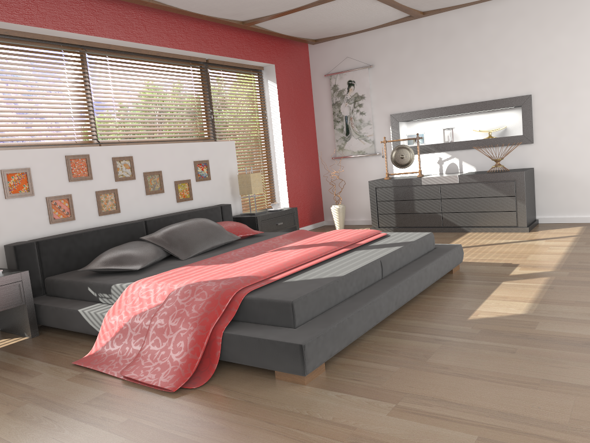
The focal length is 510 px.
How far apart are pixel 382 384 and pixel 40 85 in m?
3.47

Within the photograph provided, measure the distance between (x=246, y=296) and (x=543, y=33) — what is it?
4.52 metres

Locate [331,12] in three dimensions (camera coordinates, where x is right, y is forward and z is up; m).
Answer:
(0.36, 5.07, 2.07)

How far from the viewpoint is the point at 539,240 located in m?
4.61

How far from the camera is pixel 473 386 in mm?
1995

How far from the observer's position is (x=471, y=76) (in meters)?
5.69

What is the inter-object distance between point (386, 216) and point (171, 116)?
103 inches

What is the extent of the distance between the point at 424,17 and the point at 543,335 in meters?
4.50

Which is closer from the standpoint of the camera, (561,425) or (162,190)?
(561,425)

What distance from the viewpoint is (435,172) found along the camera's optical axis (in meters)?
6.09

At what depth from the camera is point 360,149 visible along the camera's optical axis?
6576mm

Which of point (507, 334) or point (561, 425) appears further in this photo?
point (507, 334)

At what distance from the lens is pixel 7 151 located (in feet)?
11.5

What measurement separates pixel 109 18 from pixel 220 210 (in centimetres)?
193

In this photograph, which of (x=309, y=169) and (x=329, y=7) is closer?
(x=329, y=7)

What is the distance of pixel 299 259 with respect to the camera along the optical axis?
3.03 metres

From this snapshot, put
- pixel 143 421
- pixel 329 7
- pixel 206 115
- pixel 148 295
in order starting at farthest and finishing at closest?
pixel 206 115 > pixel 329 7 > pixel 148 295 > pixel 143 421

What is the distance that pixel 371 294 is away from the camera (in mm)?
2739

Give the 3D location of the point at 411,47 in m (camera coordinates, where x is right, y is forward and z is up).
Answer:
(1.37, 6.02, 2.05)

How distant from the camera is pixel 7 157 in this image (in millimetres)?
3517

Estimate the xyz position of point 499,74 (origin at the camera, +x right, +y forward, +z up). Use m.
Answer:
(2.21, 5.52, 1.58)

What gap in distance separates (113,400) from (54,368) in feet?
2.12

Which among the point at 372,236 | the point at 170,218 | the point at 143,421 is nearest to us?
the point at 143,421
